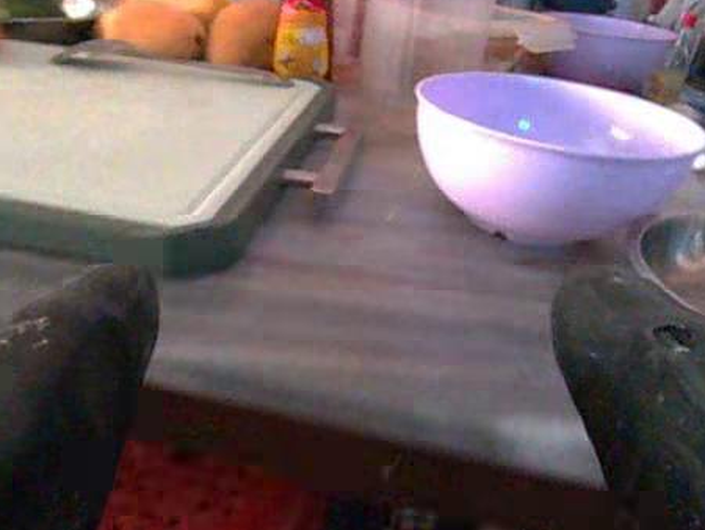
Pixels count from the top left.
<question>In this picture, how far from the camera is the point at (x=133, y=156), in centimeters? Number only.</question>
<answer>33.1</answer>
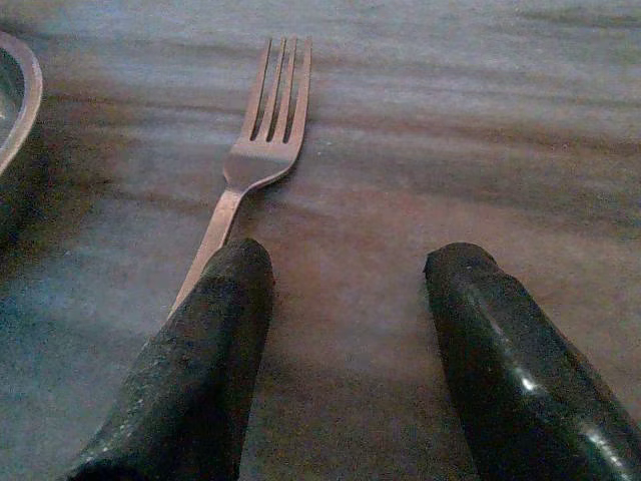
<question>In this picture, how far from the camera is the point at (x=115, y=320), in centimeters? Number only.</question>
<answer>10.3</answer>
